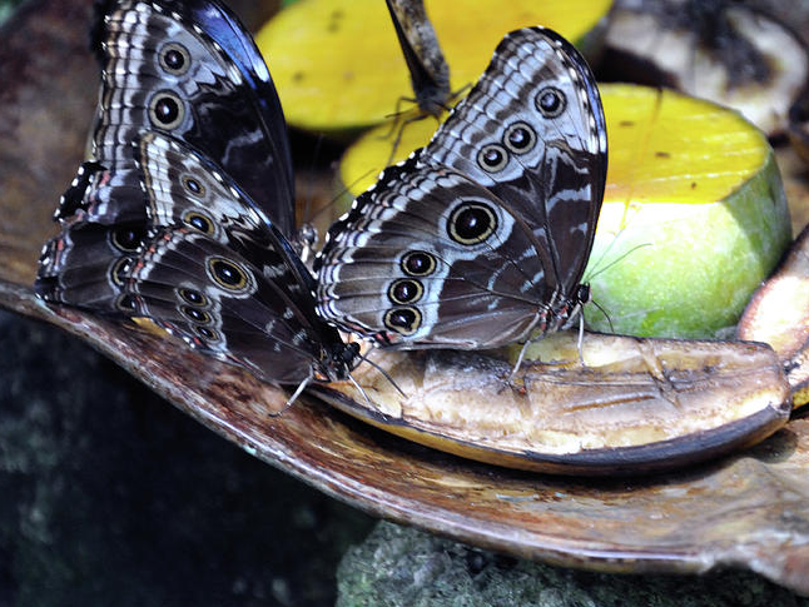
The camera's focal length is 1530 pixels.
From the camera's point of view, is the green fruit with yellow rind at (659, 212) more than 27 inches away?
No
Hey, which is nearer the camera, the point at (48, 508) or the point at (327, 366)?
point at (327, 366)
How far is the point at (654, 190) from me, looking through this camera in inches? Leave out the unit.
15.7
